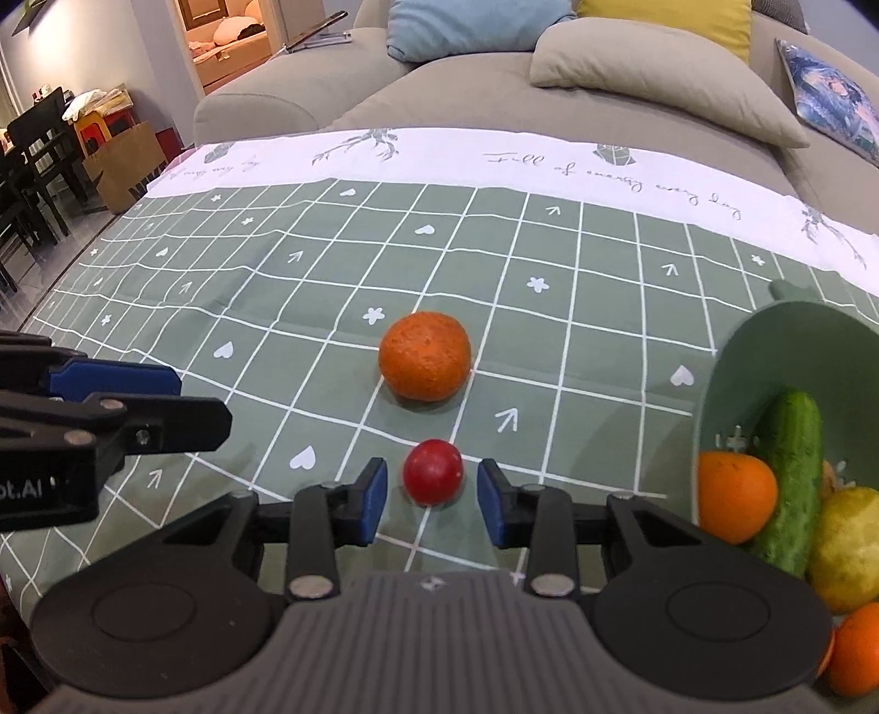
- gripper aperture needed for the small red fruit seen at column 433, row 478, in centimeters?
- Approximately 2.7 centimeters.
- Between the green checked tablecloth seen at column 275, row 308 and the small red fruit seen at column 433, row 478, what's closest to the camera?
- The small red fruit sits closer.
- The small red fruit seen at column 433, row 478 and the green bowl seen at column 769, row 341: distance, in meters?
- Approximately 0.167 meters.
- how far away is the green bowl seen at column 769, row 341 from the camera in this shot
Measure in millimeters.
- I'd say 140 millimeters.
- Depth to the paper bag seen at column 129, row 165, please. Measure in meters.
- 1.267 meters, roughly.
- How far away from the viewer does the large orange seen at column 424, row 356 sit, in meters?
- Around 0.193 meters.
